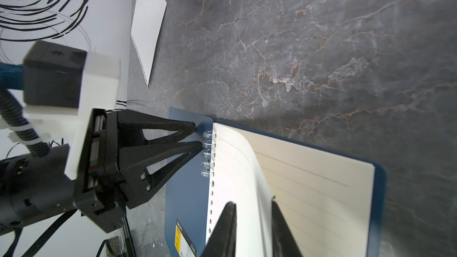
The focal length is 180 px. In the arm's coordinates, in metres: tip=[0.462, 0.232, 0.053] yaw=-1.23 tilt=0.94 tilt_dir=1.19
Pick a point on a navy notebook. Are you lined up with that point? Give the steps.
Navy notebook: at (327, 187)
Going straight down, the gripper lands at: (295, 191)
Offset right in the picture ≈ 0.023 m
Offset up in the picture ≈ 0.007 m
Picture right, in the arm's axes = (cos(yaw), sin(yaw)) = (cos(-1.23), sin(-1.23)) = (0.334, -0.942)
Picture up, in the arm's axes = (-sin(yaw), cos(yaw)) = (0.942, 0.334)
Move = offset right × picture right + offset up × picture up = 0.023 × (0.334, -0.942) + 0.007 × (0.942, 0.334) = (0.014, -0.019) m
Target = tip + move = (0.462, 0.232) + (0.014, -0.019) = (0.476, 0.213) m
Distance to move = √(0.014² + (-0.019)²) = 0.024 m
Lined up (within 0.02 m)? 0.024 ≥ 0.02, so no
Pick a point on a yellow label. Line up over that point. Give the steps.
Yellow label: at (177, 232)
Going straight down, the gripper lands at: (295, 191)
Offset right in the picture ≈ -0.211 m
Offset up in the picture ≈ -0.108 m
Picture right, in the arm's axes = (cos(yaw), sin(yaw)) = (cos(-1.23), sin(-1.23)) = (0.334, -0.942)
Picture up, in the arm's axes = (-sin(yaw), cos(yaw)) = (0.942, 0.334)
Move = offset right × picture right + offset up × picture up = -0.211 × (0.334, -0.942) + (-0.108) × (0.942, 0.334) = (-0.172, 0.163) m
Target = tip + move = (0.462, 0.232) + (-0.172, 0.163) = (0.290, 0.395) m
Distance to move = √((-0.172)² + 0.163²) = 0.237 m
Lined up before the move (within 0.02 m)? 0.237 ≥ 0.02, so no
